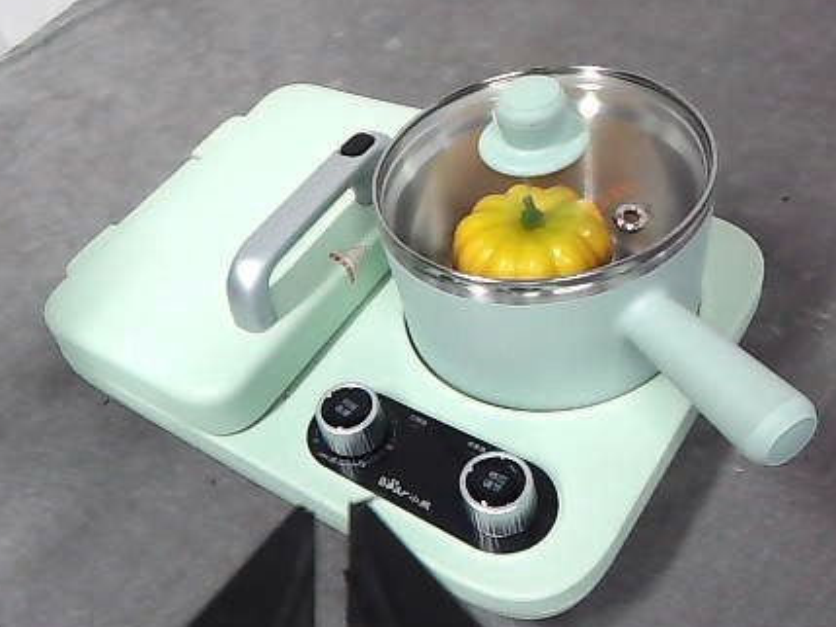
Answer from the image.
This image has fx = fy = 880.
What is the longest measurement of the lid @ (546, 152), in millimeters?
About 154mm.
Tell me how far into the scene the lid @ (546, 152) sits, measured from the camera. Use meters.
About 0.40m.
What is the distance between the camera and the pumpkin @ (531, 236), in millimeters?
About 441mm.
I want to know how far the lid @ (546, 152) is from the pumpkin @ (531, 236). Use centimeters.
About 6cm.
